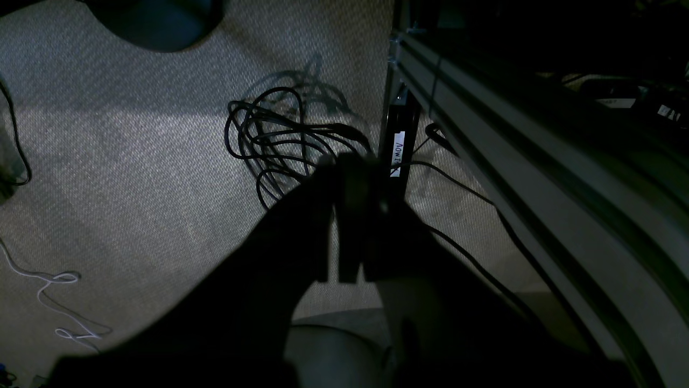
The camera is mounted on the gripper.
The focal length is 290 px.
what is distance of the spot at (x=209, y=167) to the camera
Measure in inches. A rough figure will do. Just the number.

16

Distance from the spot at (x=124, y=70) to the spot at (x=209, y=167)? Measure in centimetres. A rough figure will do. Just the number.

15

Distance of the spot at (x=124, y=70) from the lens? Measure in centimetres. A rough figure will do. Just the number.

34

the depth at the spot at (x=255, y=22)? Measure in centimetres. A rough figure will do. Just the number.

32

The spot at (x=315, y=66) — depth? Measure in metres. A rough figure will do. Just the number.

0.35

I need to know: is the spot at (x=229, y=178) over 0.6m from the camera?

no

